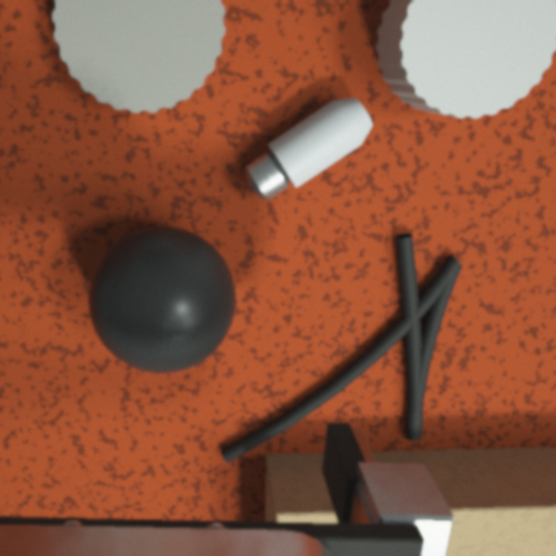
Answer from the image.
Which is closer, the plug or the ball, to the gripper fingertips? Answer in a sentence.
The ball, it's closer.
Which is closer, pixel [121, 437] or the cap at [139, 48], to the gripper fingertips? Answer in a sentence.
Pixel [121, 437], it's closer.
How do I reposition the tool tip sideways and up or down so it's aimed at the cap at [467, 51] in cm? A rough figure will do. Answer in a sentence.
It needs 10 centimeters right and 12 centimeters up.
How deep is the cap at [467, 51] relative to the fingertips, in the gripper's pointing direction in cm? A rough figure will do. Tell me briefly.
5 centimeters in the pointing direction.
